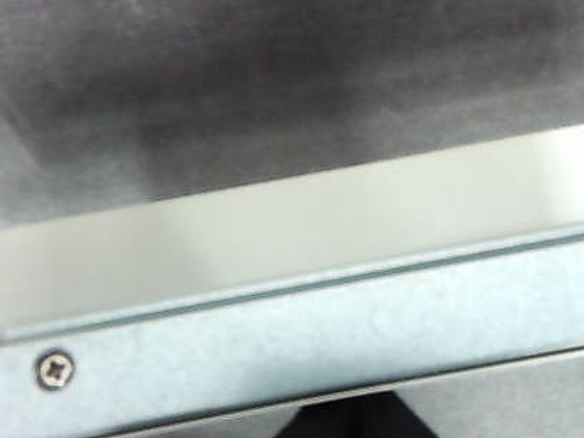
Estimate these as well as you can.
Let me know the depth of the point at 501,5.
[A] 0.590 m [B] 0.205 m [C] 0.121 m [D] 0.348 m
B
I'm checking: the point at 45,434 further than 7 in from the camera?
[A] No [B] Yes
A
